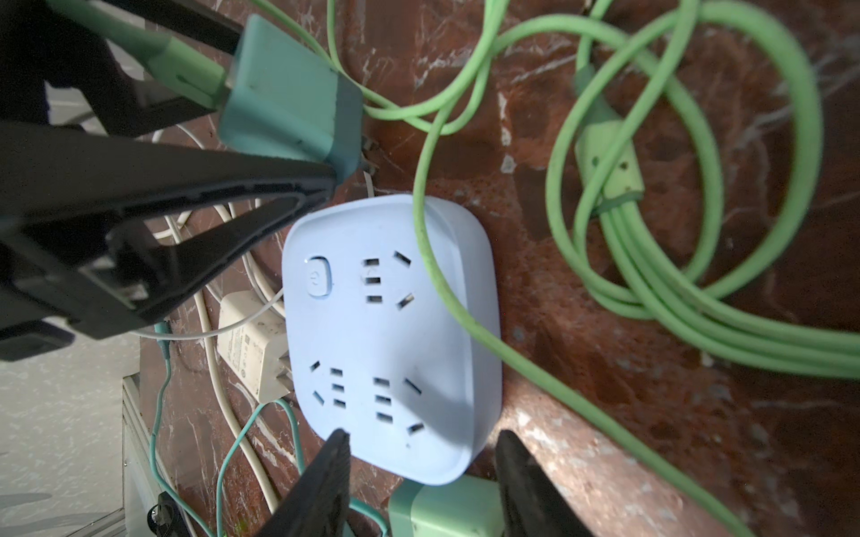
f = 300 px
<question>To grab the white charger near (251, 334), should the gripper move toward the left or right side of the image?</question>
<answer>left</answer>
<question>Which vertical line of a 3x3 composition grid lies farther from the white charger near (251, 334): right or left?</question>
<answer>right</answer>
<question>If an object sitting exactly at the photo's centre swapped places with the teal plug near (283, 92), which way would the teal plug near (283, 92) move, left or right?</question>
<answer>right</answer>
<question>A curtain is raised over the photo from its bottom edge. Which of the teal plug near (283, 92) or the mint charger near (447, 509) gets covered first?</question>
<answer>the mint charger</answer>
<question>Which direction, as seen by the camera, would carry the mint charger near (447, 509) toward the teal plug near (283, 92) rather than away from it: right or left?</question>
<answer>left</answer>
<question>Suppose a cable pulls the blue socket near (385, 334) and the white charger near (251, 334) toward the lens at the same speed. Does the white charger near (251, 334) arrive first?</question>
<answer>no</answer>
